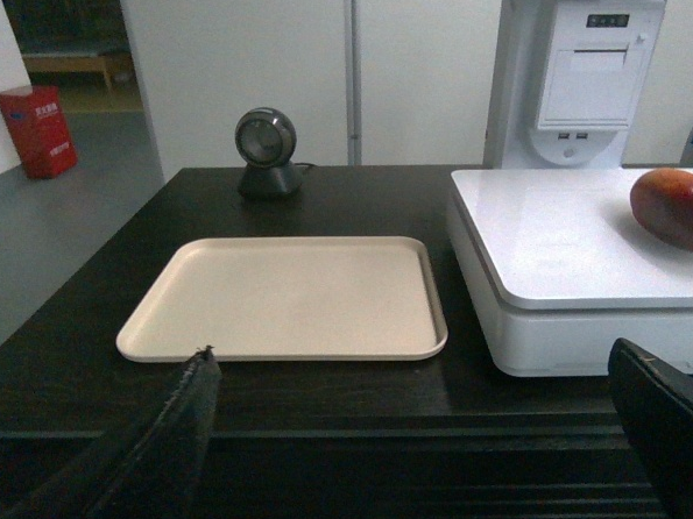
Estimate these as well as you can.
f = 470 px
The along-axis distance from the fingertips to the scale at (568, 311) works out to 20.8 centimeters.
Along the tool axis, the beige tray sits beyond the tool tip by 33.2 centimeters.
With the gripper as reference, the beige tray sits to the left.
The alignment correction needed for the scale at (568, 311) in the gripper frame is 14.2 centimeters right and 14.0 centimeters down.
